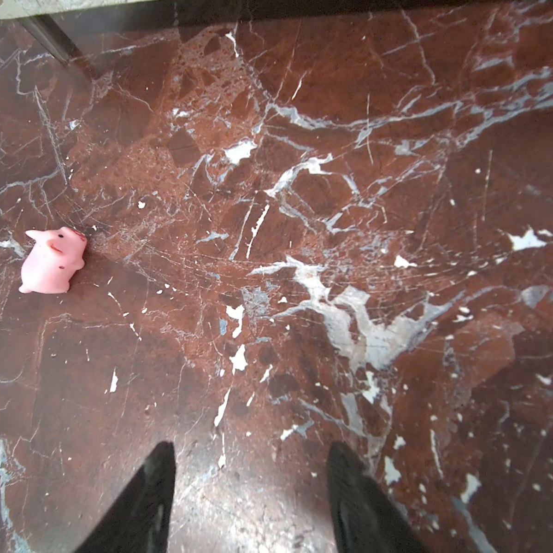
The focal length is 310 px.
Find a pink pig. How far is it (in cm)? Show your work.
Location: (54, 260)
Edge pixels: (49, 293), (56, 230)
Size in the image = √((56 - 49)² + (293 - 230)²) = 63 px
True size ≈ 4.1 cm
Distance = focal length · true size / size in the image = 310 · 4.1 / 63 = 20.2 cm
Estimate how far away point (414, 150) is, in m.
0.17
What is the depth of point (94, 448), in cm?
18.5
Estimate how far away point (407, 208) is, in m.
0.16
